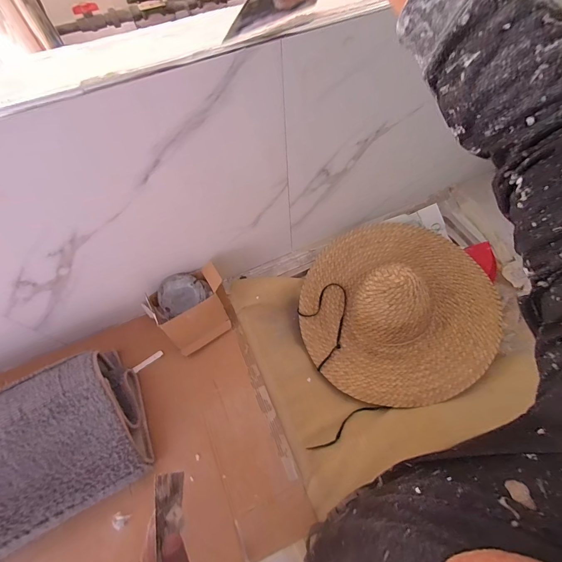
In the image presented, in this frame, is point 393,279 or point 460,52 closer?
point 460,52

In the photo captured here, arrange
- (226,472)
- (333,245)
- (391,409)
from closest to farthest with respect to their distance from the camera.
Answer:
(226,472) → (391,409) → (333,245)

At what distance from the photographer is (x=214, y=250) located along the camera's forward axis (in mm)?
693

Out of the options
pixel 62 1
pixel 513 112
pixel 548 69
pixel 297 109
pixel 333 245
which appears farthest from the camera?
pixel 62 1

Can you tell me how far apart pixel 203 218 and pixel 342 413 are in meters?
0.518

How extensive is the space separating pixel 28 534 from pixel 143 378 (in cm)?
29.3

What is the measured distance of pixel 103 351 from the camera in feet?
2.368

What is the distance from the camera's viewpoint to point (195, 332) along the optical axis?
2.211 ft

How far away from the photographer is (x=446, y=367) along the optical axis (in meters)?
0.628

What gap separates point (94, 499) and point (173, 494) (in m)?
0.277

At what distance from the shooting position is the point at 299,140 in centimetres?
55.4

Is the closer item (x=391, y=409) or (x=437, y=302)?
(x=391, y=409)

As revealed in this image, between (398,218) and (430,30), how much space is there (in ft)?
2.130

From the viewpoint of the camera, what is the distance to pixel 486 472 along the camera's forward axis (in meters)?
0.203

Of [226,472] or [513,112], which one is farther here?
[226,472]

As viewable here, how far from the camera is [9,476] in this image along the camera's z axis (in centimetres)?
52.8

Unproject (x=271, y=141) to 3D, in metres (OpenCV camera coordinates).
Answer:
(-0.018, -0.252, 0.544)

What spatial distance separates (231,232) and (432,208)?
58.1 cm

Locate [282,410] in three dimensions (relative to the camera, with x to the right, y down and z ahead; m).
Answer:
(0.002, 0.272, 0.629)

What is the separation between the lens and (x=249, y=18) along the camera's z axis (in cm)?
36.4

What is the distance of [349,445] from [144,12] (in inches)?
76.59

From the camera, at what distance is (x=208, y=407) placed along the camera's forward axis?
0.644m

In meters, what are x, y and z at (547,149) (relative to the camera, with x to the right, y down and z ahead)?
(0.187, -0.092, 0.211)
